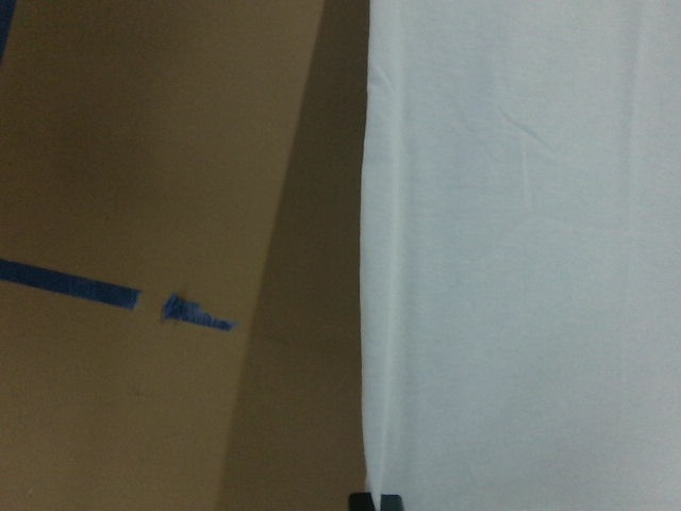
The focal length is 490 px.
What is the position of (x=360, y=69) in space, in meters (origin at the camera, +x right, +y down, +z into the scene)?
(0.009, -0.092, 0.241)

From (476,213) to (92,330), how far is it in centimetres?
19.2

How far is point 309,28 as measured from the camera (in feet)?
0.788

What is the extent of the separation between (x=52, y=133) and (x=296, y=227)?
12.5cm

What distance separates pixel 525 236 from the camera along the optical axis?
0.774ft

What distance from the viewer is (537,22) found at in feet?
0.777

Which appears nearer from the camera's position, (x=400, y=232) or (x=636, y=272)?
(x=400, y=232)

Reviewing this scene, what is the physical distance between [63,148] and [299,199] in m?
0.116

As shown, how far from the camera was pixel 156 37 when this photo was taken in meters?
0.238

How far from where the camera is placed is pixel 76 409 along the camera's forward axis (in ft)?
0.786

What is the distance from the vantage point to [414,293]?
8.84 inches

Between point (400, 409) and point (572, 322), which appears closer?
point (400, 409)

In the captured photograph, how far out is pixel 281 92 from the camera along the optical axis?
0.241 m

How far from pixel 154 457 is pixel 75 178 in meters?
0.141

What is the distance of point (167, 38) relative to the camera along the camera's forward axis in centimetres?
23.8

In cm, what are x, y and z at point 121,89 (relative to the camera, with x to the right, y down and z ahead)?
(-10.5, -8.1, 23.8)

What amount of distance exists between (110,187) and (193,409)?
11.5cm

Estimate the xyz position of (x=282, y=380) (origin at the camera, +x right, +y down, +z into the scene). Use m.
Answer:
(-0.029, 0.061, 0.245)

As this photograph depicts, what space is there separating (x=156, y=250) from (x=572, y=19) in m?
0.231

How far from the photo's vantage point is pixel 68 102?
0.237 meters

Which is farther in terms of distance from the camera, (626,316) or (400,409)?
(626,316)
